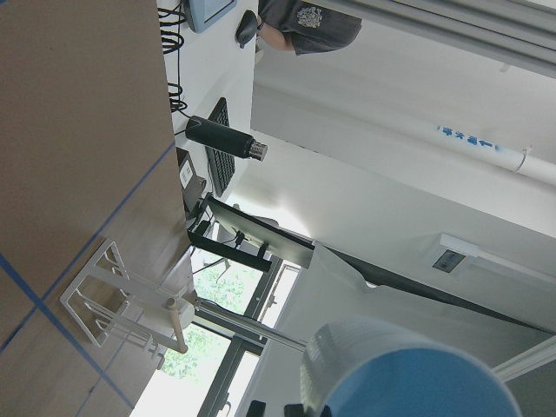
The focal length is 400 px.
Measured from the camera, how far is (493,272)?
8.718 ft

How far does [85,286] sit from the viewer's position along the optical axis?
0.717 metres

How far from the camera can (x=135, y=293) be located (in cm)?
66.9

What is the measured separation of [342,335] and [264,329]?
1266 millimetres

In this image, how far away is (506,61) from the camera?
46.6 centimetres

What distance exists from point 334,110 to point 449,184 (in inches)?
32.97

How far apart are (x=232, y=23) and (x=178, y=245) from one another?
0.646m

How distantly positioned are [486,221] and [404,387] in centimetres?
243.2

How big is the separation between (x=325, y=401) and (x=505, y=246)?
2662 mm

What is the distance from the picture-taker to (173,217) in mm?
986

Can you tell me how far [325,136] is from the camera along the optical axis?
2.508m

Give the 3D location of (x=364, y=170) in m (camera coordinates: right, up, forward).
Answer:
(0.510, 0.238, 2.400)

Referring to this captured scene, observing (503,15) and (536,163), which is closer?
(503,15)

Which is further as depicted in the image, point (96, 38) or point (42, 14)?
point (96, 38)

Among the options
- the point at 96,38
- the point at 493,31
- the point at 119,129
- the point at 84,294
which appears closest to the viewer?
the point at 493,31

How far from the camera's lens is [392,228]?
8.880 ft

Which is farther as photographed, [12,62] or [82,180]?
[82,180]

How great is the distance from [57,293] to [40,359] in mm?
122

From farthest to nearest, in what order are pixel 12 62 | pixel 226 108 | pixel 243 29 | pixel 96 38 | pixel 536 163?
pixel 536 163 → pixel 226 108 → pixel 243 29 → pixel 96 38 → pixel 12 62

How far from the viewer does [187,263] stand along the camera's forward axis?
1.223 metres

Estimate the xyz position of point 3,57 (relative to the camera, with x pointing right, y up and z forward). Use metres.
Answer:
(-0.278, 0.155, 0.405)

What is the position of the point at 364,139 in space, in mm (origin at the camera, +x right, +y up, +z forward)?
(536, 446, 2523)

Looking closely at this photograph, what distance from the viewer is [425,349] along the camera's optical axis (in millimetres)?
195
